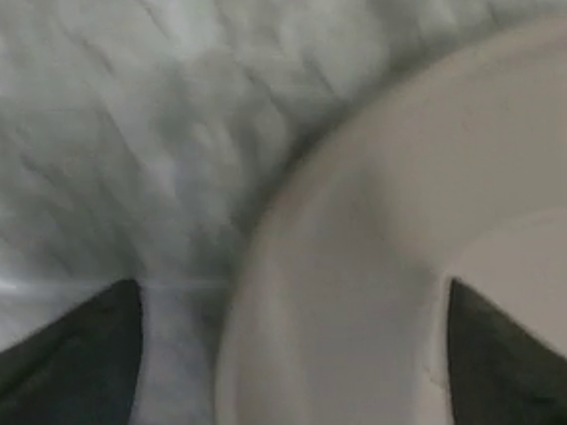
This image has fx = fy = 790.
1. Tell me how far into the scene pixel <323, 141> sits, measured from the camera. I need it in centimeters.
14.5
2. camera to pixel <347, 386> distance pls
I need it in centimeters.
17.8
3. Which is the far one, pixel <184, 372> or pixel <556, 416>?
pixel <184, 372>
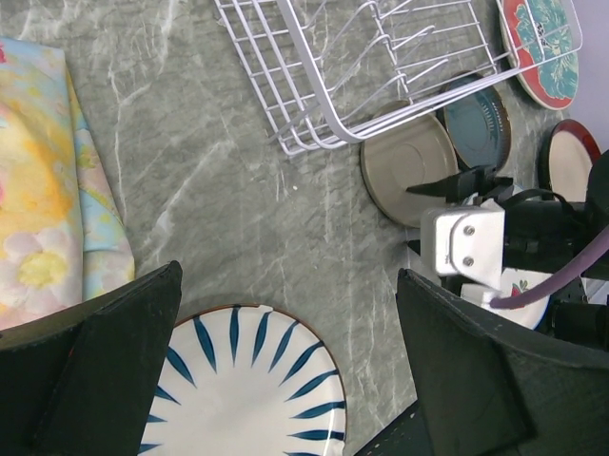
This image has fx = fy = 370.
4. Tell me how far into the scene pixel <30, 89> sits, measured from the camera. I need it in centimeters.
21.5
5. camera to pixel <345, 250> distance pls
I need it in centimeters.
36.8
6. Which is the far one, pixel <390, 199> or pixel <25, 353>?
pixel <390, 199>
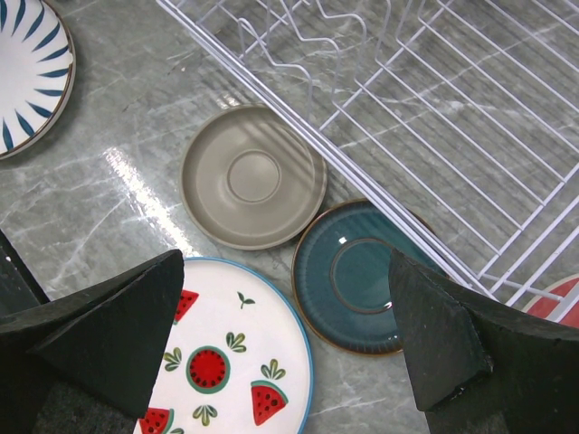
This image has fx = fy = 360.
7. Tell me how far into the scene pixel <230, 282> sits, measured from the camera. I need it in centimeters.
33.2
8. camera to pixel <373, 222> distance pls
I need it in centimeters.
33.4
